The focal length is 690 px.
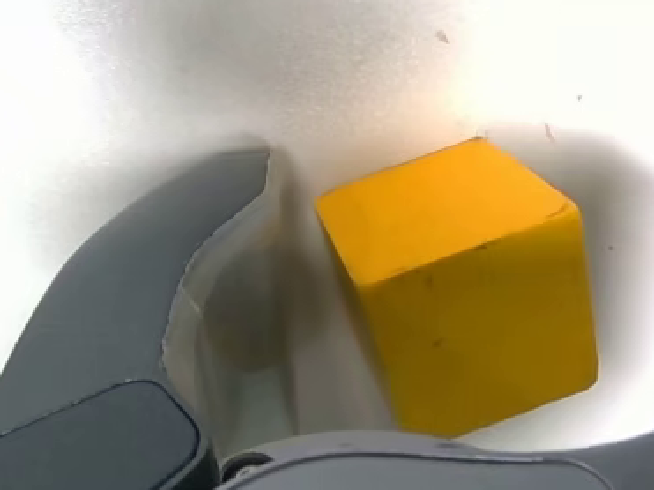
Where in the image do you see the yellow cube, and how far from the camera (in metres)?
(464, 284), 0.121 metres

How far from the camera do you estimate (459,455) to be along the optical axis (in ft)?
0.205

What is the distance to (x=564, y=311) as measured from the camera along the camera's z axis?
0.128 metres

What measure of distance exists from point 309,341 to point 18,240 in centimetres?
6.9

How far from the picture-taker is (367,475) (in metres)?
0.061

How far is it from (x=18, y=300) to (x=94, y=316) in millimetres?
72

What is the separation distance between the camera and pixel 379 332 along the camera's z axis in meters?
0.121

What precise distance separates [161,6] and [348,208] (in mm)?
53

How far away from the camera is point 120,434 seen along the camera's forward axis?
69 mm

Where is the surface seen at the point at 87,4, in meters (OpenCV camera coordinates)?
(-0.044, -0.044, 0.122)

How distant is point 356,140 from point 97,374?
86 mm

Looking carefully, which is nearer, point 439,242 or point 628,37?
point 439,242

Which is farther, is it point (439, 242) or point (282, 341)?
point (282, 341)

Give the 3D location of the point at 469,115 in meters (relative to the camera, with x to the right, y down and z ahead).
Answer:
(0.030, -0.028, 0.149)

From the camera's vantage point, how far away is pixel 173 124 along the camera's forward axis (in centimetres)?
13.5

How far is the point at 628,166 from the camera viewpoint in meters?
0.165

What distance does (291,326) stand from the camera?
161mm
